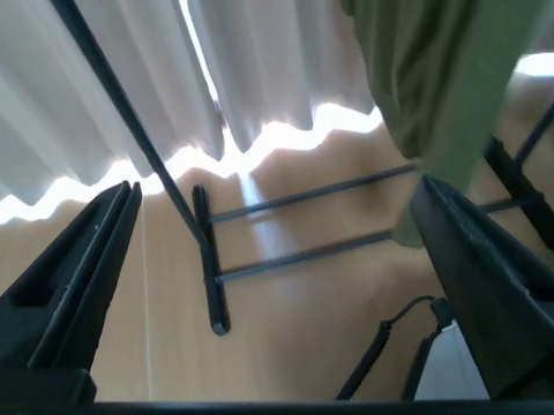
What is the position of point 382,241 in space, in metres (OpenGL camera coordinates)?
(0.241, -0.078, -0.886)

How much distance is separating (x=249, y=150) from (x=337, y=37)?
355 mm

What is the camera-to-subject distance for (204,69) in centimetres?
77.1

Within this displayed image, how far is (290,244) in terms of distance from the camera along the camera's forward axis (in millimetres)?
902

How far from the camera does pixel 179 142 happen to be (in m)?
0.932

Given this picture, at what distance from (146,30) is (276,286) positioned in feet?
1.924

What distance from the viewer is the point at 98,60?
1.411ft

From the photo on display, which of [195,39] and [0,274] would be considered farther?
[0,274]

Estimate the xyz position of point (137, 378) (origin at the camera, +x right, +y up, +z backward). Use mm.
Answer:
(-298, -368, -779)

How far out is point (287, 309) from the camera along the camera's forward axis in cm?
82.3

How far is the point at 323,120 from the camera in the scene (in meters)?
1.016

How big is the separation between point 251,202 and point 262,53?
363 millimetres

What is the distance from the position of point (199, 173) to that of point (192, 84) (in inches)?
12.08

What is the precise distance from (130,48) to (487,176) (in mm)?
857

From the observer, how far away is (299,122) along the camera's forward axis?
0.966 metres

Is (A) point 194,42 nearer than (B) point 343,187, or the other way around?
(A) point 194,42

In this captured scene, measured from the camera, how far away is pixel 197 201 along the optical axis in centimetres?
97.9

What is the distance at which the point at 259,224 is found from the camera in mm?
937

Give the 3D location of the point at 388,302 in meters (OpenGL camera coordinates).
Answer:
(0.234, -0.202, -0.813)

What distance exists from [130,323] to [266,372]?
336 mm
